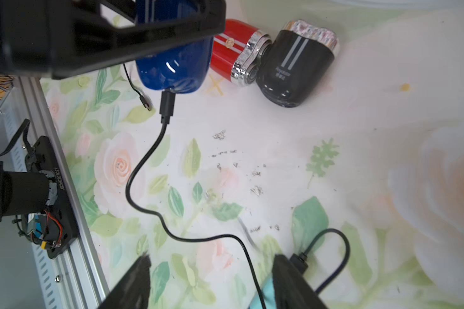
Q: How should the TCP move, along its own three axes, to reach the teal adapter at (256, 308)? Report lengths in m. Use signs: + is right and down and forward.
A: +0.04, +0.13, +0.05
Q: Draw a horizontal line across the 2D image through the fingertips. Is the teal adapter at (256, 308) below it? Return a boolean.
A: True
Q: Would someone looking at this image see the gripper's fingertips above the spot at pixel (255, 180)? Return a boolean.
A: False
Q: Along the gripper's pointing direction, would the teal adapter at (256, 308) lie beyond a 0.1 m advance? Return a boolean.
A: False
